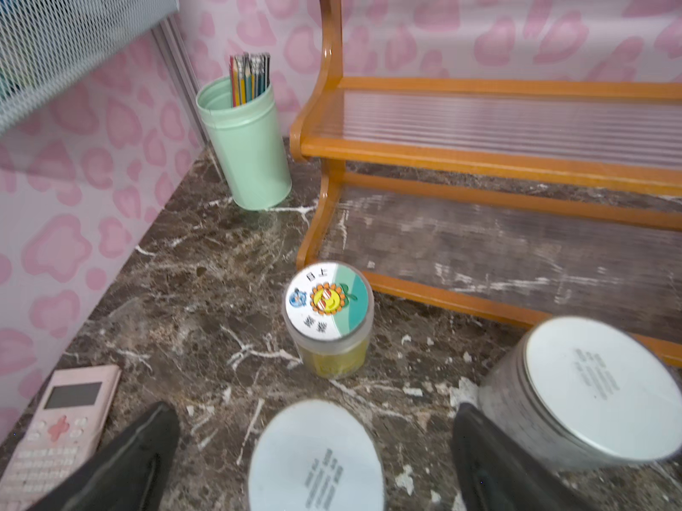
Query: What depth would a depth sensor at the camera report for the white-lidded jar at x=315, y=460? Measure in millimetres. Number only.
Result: 166
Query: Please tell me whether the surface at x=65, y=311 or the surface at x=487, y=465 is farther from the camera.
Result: surface at x=65, y=311
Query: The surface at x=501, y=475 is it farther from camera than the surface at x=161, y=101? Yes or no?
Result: no
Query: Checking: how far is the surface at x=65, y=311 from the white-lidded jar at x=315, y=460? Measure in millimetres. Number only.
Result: 441
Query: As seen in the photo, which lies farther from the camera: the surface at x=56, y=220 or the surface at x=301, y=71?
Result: surface at x=301, y=71
